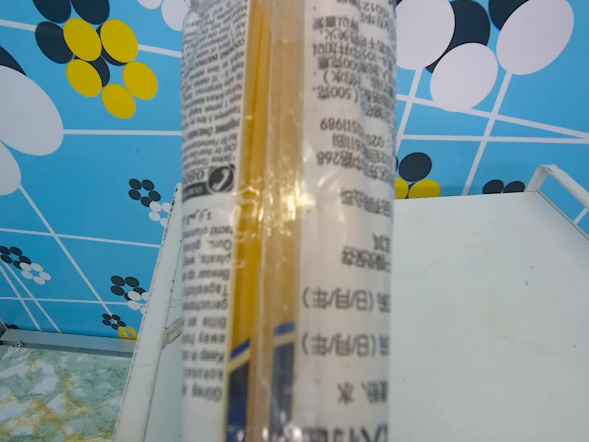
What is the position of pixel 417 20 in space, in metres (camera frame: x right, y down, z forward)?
(0.099, -0.152, 0.286)

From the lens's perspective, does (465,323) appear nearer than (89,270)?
Yes

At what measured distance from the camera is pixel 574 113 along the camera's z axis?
320mm

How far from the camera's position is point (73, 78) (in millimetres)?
331

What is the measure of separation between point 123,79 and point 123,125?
4.6 centimetres

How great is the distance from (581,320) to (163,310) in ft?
0.750

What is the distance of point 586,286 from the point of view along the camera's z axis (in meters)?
0.217

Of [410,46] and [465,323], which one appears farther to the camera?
[410,46]

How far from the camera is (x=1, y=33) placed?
31.0 centimetres

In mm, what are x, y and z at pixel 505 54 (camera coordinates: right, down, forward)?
(177, -130, 296)

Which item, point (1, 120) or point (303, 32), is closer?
point (303, 32)

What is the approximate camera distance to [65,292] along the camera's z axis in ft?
1.728

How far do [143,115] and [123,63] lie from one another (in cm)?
4.7

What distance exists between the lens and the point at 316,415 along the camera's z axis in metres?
0.056

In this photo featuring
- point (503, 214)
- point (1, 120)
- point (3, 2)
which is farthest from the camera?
point (1, 120)

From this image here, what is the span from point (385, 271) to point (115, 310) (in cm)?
57.9

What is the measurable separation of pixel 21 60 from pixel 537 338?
1.508 feet

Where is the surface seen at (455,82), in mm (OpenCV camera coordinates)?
(143, -114, 312)

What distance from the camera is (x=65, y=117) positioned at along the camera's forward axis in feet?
1.166

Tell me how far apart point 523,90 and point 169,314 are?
335 millimetres

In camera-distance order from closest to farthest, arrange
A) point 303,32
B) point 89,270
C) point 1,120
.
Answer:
point 303,32
point 1,120
point 89,270

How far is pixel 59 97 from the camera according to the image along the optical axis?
13.49 inches

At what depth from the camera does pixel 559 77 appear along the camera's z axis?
30.3cm
